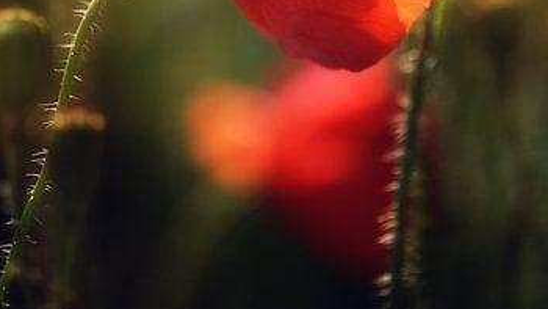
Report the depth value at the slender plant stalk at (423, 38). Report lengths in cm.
approx. 35.9 cm
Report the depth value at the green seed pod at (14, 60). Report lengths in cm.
approx. 36.1 cm
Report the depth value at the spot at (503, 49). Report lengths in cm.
approx. 44.4 cm
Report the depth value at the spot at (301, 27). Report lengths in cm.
approx. 34.5 cm
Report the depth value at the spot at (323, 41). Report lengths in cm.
approx. 34.3 cm
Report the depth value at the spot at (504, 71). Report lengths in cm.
approx. 44.3 cm
